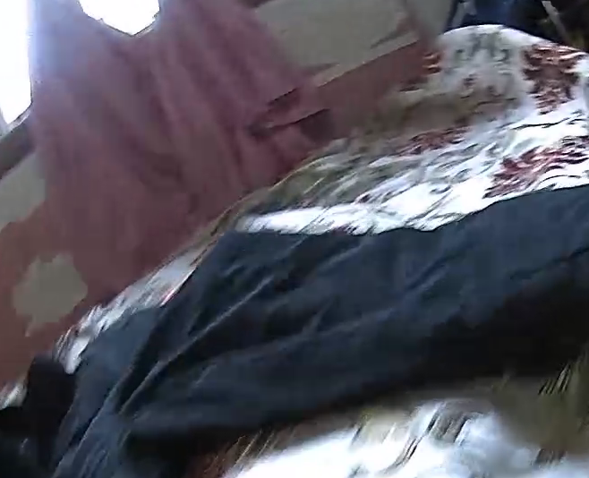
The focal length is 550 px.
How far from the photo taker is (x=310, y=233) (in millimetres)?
429

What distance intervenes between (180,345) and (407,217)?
466 millimetres

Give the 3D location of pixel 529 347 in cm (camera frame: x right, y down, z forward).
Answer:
(12.0, 5.4, 26.0)

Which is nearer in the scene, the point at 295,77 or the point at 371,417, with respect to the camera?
the point at 371,417

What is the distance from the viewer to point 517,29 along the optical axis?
3.353 ft

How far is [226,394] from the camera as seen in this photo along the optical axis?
0.979 feet

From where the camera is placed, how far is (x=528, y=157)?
0.76 m

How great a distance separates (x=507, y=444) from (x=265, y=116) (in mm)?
1133

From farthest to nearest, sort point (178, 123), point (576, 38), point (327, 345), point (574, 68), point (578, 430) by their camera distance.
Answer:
point (178, 123) > point (576, 38) > point (574, 68) > point (327, 345) > point (578, 430)

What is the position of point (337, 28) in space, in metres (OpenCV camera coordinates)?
(0.073, -0.538, 1.334)

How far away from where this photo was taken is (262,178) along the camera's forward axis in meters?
1.30

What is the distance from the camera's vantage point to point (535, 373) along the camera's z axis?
0.26 meters

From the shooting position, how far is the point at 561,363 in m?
0.26

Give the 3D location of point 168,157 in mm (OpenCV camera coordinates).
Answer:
(-301, -202, 1276)

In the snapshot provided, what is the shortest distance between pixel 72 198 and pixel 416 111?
81.3 centimetres

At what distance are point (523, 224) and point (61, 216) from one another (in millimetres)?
1198

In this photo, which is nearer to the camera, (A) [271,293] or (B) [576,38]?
(A) [271,293]

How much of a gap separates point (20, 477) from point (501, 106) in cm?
96.7

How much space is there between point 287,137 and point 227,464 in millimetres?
1079

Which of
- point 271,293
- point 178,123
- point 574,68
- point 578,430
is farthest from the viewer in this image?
point 178,123

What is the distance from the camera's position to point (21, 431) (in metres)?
0.57

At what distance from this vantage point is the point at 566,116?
0.83 metres

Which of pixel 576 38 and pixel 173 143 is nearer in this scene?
pixel 576 38
